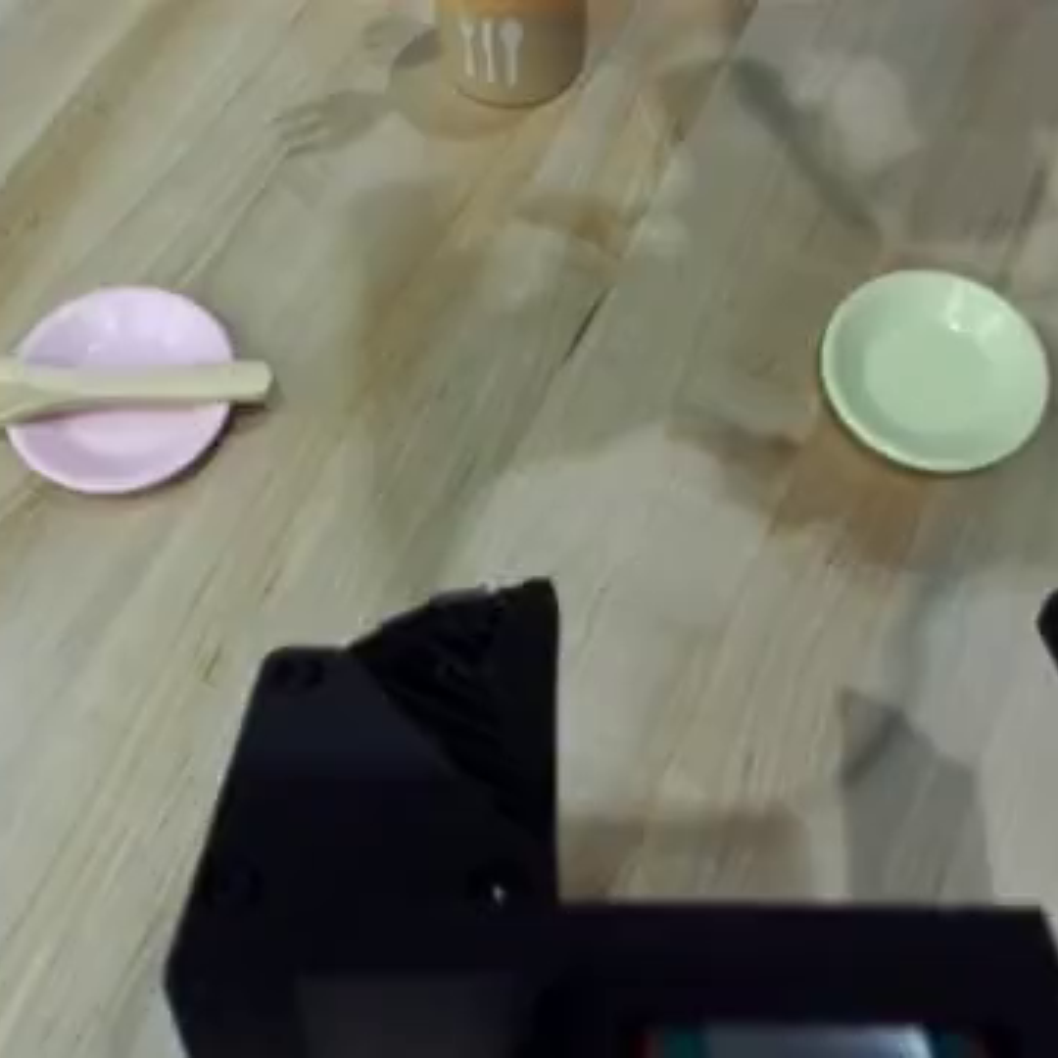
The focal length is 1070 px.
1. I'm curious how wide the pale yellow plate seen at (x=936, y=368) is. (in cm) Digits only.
8.1
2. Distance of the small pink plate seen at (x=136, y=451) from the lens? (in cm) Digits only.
36.7
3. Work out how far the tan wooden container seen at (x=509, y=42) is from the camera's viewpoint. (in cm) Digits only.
39.7
